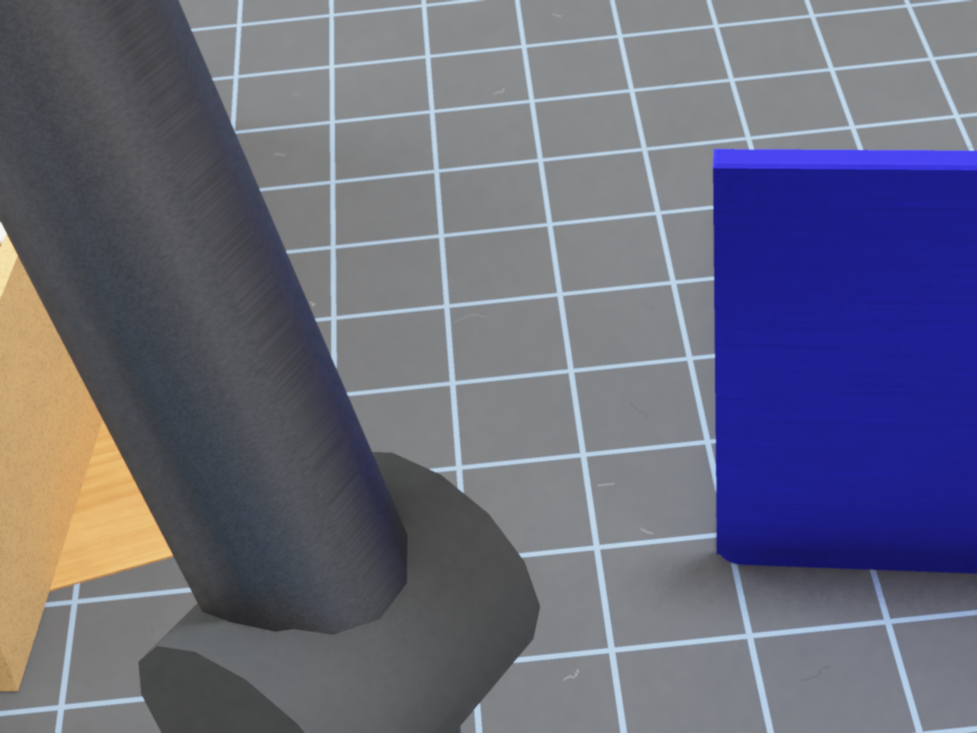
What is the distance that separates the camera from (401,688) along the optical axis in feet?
1.477

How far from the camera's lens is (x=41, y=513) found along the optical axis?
2.476 feet

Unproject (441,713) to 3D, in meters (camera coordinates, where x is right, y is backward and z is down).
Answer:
(-0.011, -0.462, 0.085)

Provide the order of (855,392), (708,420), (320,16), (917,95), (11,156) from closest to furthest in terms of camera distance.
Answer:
(11,156)
(855,392)
(708,420)
(917,95)
(320,16)

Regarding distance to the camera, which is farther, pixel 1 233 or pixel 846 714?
pixel 1 233

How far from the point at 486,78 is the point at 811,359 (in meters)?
0.419

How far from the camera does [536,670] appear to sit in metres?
0.715

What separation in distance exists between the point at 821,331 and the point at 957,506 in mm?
114

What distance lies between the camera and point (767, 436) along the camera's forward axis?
674mm

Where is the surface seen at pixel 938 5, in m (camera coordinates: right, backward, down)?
(0.245, -1.028, -0.197)

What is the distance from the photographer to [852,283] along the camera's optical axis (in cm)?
60.4

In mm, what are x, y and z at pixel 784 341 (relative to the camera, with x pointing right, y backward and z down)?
(99, -631, -8)

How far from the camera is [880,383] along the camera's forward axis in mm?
643

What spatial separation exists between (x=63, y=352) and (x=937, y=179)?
0.385m

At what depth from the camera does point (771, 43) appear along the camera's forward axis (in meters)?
1.014

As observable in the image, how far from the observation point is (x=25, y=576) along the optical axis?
736mm

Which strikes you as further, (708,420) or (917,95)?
(917,95)

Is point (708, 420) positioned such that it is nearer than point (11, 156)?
No

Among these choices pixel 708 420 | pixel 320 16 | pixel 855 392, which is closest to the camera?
pixel 855 392

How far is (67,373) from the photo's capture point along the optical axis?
790mm

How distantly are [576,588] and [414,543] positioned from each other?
28.6 cm

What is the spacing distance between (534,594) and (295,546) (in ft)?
0.258

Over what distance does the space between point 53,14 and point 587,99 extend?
645mm
